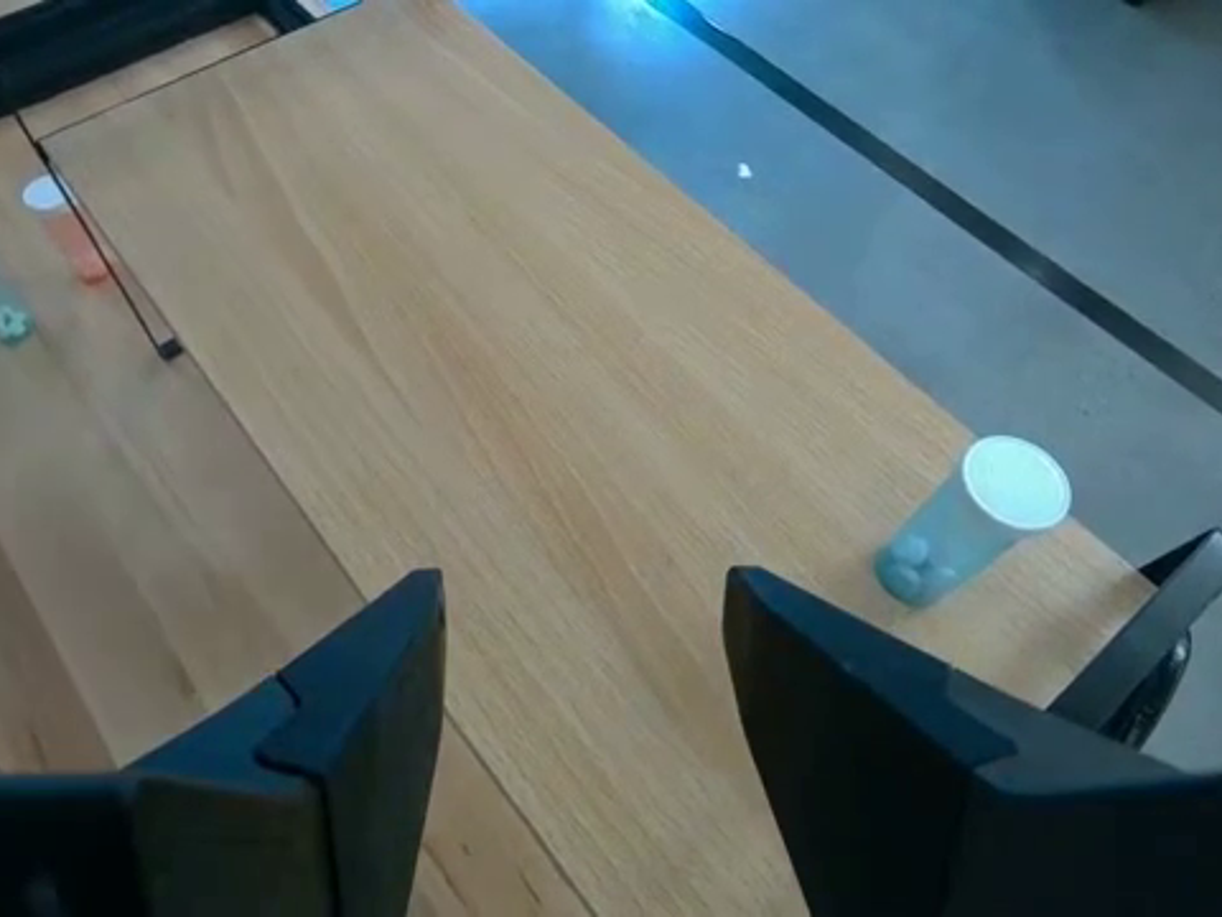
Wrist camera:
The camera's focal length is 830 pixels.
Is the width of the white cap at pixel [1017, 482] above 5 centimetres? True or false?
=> false
